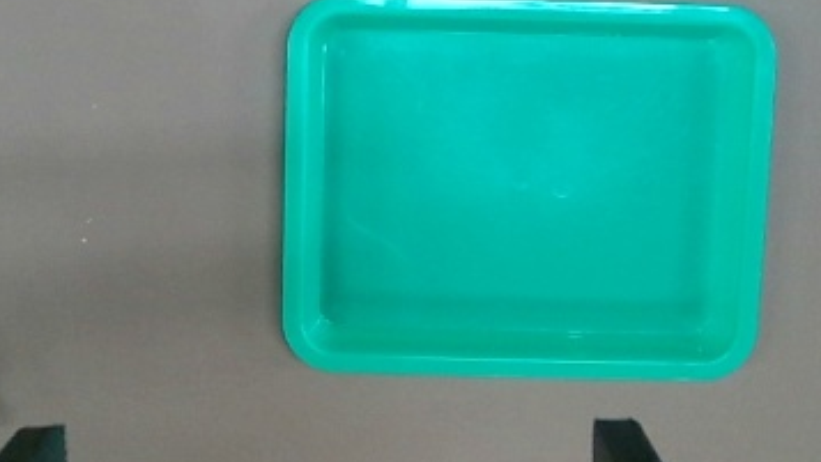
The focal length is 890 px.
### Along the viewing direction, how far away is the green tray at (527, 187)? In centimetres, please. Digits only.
63.7

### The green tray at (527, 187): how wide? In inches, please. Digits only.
13.1

